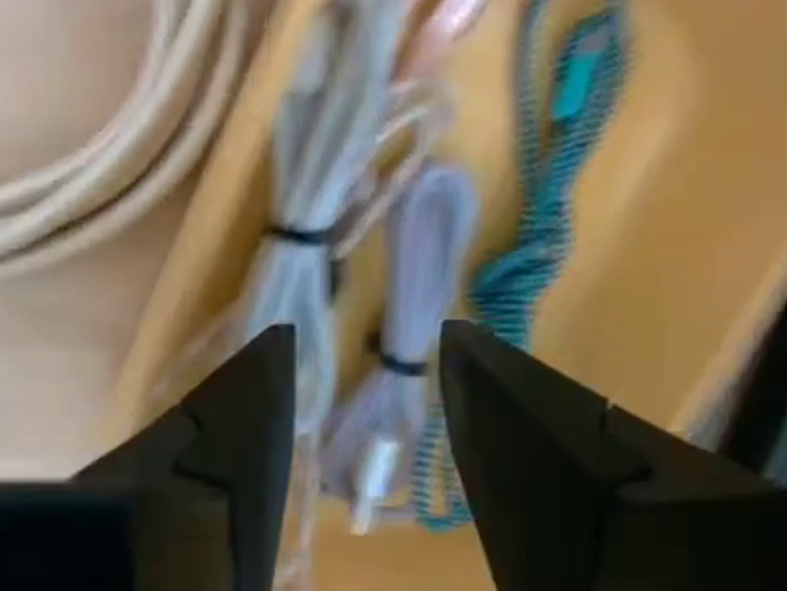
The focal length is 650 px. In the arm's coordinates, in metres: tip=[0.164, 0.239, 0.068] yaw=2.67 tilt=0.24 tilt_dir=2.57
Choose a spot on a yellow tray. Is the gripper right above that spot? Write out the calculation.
Yellow tray: at (705, 130)
Going straight down, the gripper lands at: (292, 229)
Error right in the image ≈ 0.113 m
Error up in the image ≈ 0.018 m
Image right, in the arm's axes = (cos(yaw), sin(yaw)) = (cos(2.67), sin(2.67)) = (-0.891, 0.454)
Image up, in the arm's axes = (-sin(yaw), cos(yaw)) = (-0.454, -0.891)
Move = error right × image right + error up × image up = 0.113 × (-0.891, 0.454) + 0.018 × (-0.454, -0.891) = (-0.109, 0.035) m
Target = tip + move = (0.164, 0.239) + (-0.109, 0.035) = (0.055, 0.274) m
Length of the move = √((-0.109)² + 0.035²) = 0.114 m
Lined up (within 0.02 m)? 0.114 ≥ 0.02, so no
